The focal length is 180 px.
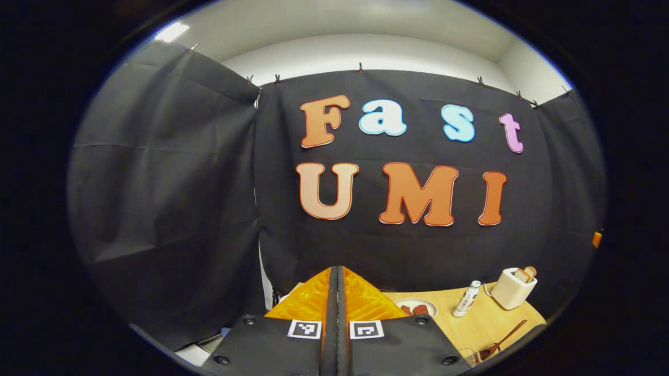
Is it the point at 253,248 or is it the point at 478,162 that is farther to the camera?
the point at 253,248

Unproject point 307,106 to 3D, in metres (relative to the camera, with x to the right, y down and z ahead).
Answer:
(-0.159, -0.550, 0.961)

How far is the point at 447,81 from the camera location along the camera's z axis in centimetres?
71.3

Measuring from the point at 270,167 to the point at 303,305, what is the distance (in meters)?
1.027

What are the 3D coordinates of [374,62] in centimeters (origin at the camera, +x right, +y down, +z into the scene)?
(25.1, -91.7, 86.5)

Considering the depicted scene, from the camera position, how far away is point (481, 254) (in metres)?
0.643

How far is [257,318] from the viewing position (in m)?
0.060

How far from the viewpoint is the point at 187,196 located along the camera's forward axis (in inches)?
22.59

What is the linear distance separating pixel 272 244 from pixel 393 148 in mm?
923

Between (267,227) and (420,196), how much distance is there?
0.870 meters

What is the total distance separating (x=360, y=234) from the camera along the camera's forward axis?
85.9cm

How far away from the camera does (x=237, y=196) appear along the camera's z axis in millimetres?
883

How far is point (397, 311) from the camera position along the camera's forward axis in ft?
0.240

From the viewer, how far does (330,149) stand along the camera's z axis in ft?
2.999

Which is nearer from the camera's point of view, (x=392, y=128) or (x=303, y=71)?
(x=392, y=128)

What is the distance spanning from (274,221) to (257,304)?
686 mm

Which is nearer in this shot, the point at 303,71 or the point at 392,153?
the point at 392,153

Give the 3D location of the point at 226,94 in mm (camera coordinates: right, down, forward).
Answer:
(-611, -616, 758)

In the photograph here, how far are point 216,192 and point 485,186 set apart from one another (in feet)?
4.319

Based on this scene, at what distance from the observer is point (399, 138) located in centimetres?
80.8

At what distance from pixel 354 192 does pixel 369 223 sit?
0.602ft
